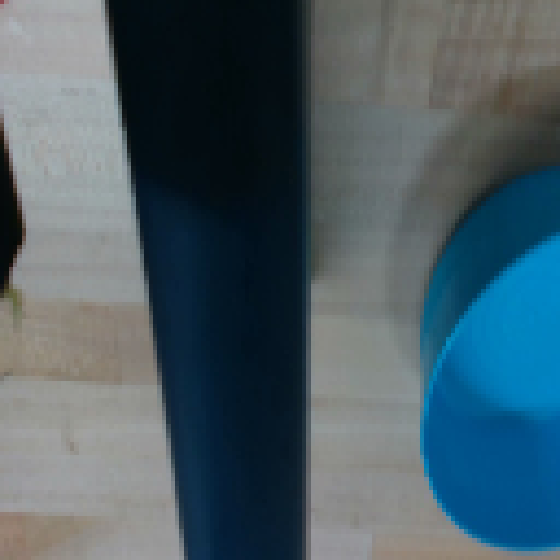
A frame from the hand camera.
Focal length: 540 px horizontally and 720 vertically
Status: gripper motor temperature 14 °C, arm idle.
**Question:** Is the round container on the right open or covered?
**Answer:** Open.

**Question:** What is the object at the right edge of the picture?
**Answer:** A blue cup or bowl.

**Question:** Which is the more faraway one, the spot at pixel (404, 54) or the spot at pixel (32, 308)?
**Answer:** the spot at pixel (32, 308)

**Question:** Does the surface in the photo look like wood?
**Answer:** Yes, it does.

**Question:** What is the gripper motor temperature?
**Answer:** 14 °C.

**Question:** is the camera less than 30 centimetres away from the blue bowl at (505, 374)
**Answer:** yep

